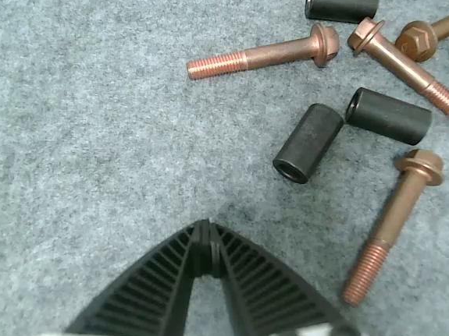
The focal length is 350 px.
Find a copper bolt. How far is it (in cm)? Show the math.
Position in the image: (421, 167)
Edge pixels: (353, 268), (432, 152)
Apparent size = sqrt((432 - 353)**2 + (268 - 152)**2) = 140 px
Physical size ~ 6.1 cm
Depth = focal length * physical size / apparent size = 350 * 6.1 / 140 = 15.2 cm
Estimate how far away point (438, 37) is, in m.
0.18
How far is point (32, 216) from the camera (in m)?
0.16
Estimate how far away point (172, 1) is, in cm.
19.2
